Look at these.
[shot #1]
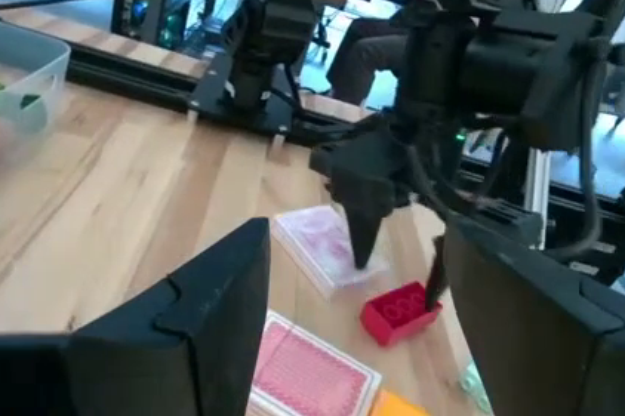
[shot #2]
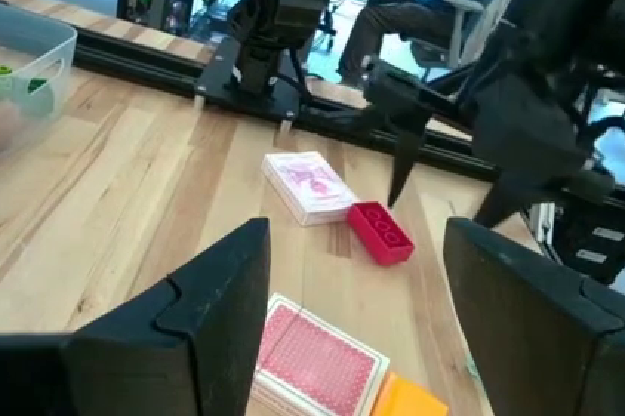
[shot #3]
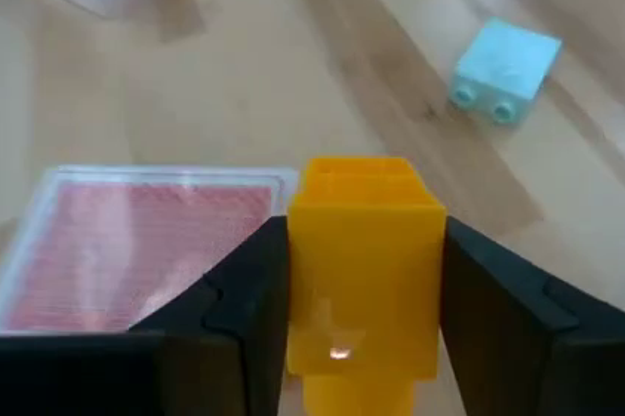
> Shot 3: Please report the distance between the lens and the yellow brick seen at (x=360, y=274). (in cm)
It's 9.2 cm away.
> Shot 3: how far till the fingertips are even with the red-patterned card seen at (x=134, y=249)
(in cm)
3.4 cm forward.
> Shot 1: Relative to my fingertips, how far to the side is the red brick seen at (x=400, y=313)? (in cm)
5.1 cm to the right, approximately.
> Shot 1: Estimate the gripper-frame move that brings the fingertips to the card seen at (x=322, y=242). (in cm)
Move the gripper 1.1 cm to the left, 17.2 cm down and 29.7 cm forward.
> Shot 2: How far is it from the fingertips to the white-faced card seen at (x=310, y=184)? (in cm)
Estimated at 36.4 cm.
